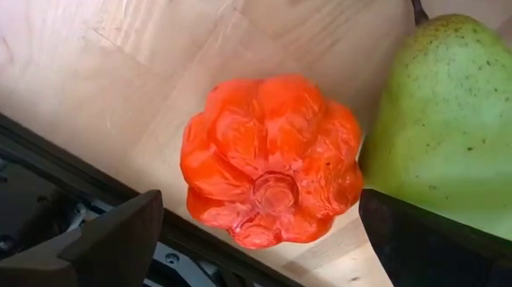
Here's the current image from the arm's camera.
Picture the gripper moving 3.5 inches forward the way it points: would its fingertips end up short of the black rail at (31, 143)? (yes/no) Answer: No.
Against the green pear at (451, 126), is the small orange-red ribbed fruit at (272, 161) positioned right or left in this shot? Answer: left
Say right or left: where are the gripper jaws relative to the black rail at (31, 143) in the photo? Answer: right
For the gripper to back away from the green pear at (451, 126), is the correct image-space direction up or down? Answer: down
The black rail at (31, 143) is where the small orange-red ribbed fruit at (272, 161) needs to go. Does it have to move closer to the camera or farther from the camera? Answer: farther
Suppose the green pear at (451, 126) doesn't move. Would the black rail at (31, 143) have to travel farther from the camera or closer to the camera to reach it? Answer: closer
